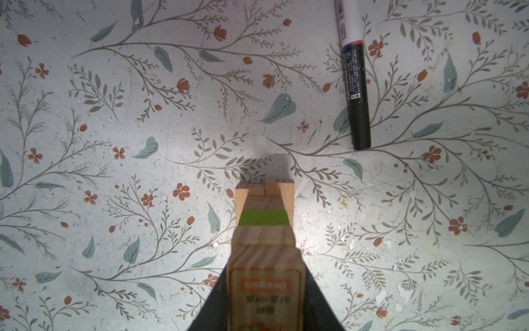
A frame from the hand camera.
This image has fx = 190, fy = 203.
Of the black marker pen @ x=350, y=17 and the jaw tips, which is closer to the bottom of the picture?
The jaw tips.
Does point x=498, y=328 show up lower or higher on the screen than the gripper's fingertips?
Lower.
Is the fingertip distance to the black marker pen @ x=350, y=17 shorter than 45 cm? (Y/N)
Y.
